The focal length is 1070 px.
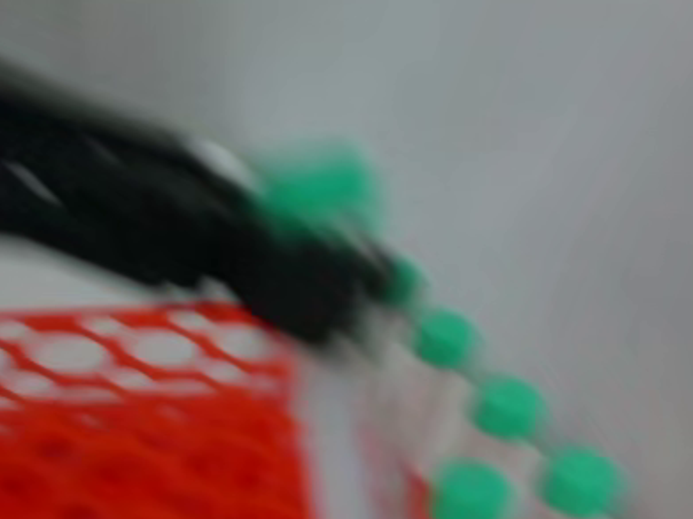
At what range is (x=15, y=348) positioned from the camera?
1.282 ft

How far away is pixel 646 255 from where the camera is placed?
0.462 metres

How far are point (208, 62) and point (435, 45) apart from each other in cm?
24.6

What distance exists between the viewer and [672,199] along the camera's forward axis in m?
0.448

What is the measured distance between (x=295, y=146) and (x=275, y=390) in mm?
300

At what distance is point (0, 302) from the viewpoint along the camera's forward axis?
51.1cm

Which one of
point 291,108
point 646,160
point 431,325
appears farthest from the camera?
point 291,108

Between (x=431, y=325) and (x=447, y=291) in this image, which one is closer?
(x=431, y=325)

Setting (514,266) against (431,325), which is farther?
(514,266)

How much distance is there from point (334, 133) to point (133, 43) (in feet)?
0.895

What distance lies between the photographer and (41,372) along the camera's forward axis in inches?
14.90

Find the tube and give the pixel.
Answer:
[318,192]

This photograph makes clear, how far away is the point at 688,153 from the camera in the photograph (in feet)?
1.445

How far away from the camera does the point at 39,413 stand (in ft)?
1.187

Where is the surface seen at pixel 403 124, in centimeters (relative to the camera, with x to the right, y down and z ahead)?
(3.1, -7.3, 59.2)

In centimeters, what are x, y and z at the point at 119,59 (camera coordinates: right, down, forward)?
(-18.3, -16.1, 87.4)

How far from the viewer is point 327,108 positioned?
0.651 meters

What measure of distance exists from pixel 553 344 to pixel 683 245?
89mm
